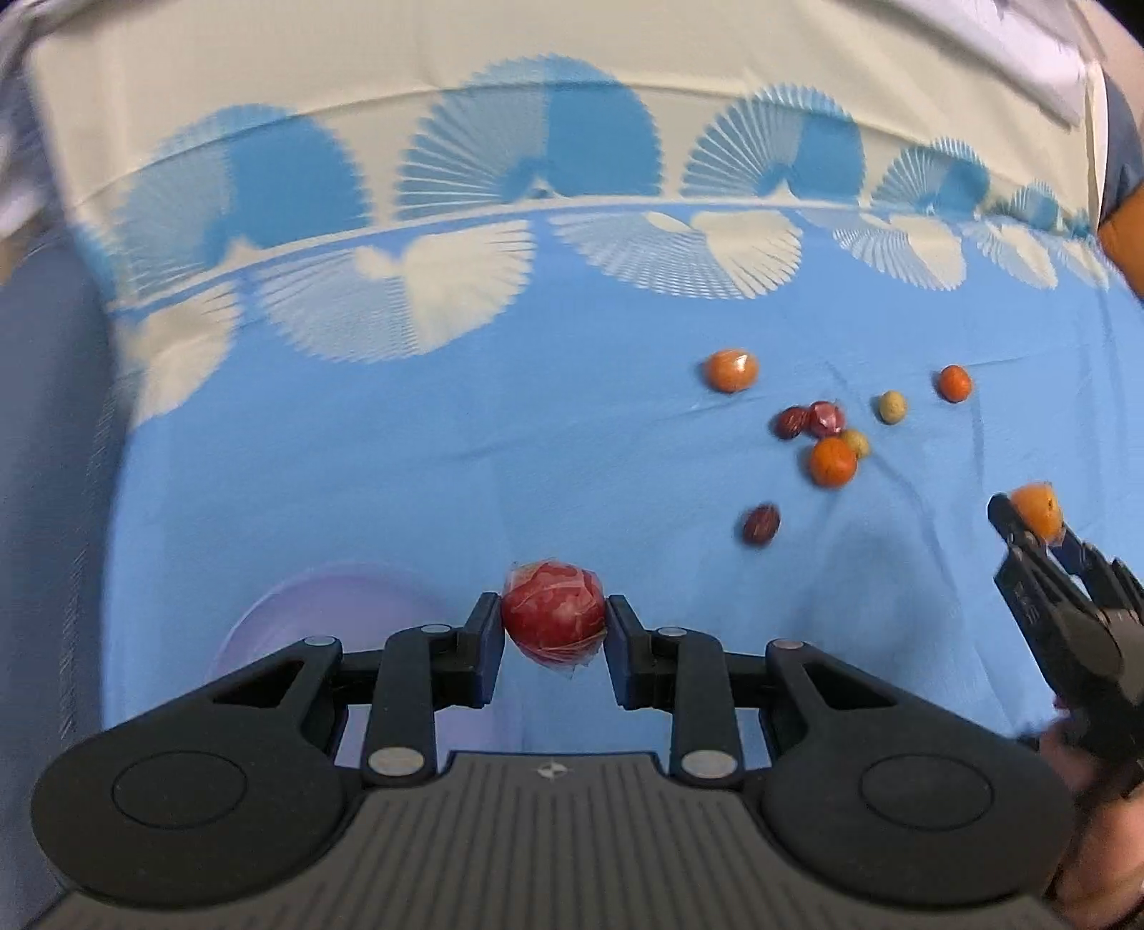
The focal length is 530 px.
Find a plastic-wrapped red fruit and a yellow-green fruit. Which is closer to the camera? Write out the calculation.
Plastic-wrapped red fruit: pixel (552, 614), depth ~ 13.3 cm
Yellow-green fruit: pixel (891, 407), depth ~ 39.3 cm
Compare the depths: 13.3 < 39.3
Closer: plastic-wrapped red fruit
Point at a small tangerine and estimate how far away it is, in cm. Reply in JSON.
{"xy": [954, 383], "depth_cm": 40.3}
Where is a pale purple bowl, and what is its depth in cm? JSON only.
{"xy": [314, 615], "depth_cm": 31.2}
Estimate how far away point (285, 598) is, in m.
0.307
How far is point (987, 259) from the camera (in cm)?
53.6
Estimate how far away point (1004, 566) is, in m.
0.194
